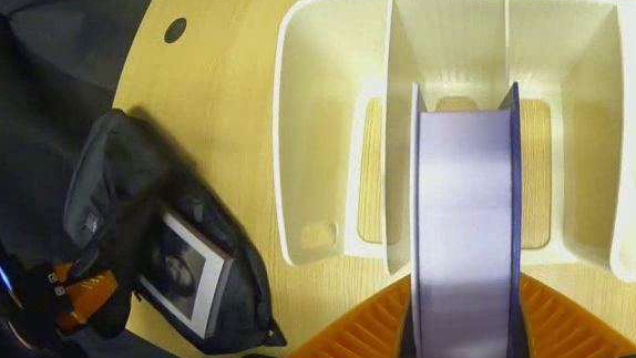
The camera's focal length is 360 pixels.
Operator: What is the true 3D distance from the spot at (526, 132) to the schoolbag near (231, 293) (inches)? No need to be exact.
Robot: The segment joining the spot at (526, 132) and the schoolbag near (231, 293) has a length of 16in.
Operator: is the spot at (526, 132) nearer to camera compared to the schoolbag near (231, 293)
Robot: yes
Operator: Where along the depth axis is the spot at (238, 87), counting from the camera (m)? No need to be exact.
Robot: In camera coordinates, the spot at (238, 87) has a depth of 0.49m.
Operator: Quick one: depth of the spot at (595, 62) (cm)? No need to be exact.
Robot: The distance from the camera to the spot at (595, 62) is 20cm.
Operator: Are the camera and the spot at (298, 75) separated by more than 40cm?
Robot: no
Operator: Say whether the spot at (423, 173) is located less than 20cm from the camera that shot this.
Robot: yes
